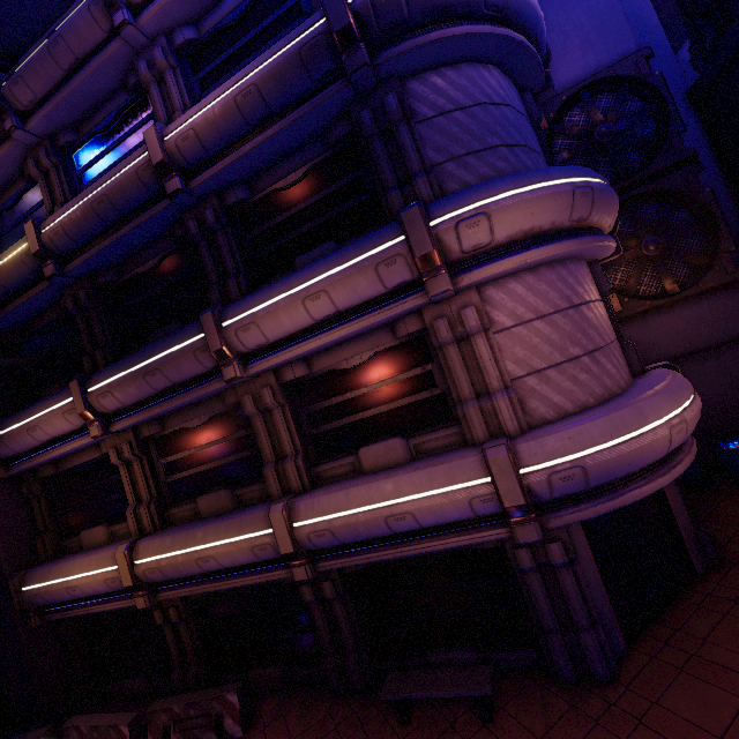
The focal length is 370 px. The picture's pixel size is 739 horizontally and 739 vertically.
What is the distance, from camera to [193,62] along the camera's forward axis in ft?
32.6

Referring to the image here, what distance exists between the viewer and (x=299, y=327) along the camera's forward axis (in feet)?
26.4

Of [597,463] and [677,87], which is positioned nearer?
[597,463]

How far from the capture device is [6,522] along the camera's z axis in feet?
38.3

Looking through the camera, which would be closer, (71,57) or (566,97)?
(71,57)

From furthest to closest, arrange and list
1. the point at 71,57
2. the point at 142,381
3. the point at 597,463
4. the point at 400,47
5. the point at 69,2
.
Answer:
the point at 69,2
the point at 71,57
the point at 142,381
the point at 400,47
the point at 597,463

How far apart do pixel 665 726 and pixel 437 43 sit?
12.4 meters

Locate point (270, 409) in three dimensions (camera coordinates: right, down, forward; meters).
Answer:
(-2.41, 0.97, 9.02)

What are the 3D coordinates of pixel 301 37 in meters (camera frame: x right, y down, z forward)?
(-1.36, -6.71, 7.46)

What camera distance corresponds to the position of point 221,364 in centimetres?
852

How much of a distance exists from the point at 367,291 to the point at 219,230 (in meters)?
4.63

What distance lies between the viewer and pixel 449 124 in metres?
7.73

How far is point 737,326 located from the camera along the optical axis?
1248 cm

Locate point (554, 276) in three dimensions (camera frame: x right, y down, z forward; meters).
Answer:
(3.81, -1.91, 7.59)

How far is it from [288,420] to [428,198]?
5.87 m

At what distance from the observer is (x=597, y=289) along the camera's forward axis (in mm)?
9047

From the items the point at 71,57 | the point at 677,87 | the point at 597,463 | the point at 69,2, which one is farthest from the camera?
the point at 677,87

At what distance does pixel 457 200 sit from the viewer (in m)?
6.71

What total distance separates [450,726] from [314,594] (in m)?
3.61

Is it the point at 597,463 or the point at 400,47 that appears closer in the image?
the point at 597,463

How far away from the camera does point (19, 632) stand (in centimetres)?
1110

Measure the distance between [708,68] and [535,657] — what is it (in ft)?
62.7

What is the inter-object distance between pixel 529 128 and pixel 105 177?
416 inches
